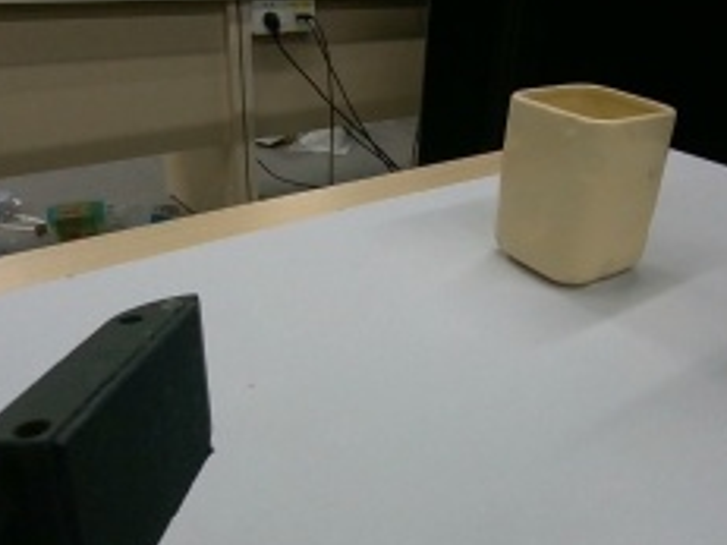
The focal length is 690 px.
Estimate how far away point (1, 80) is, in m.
1.382
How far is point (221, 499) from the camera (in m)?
0.274
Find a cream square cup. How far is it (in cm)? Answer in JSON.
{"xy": [583, 181], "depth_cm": 42.1}
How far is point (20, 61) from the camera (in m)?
1.386
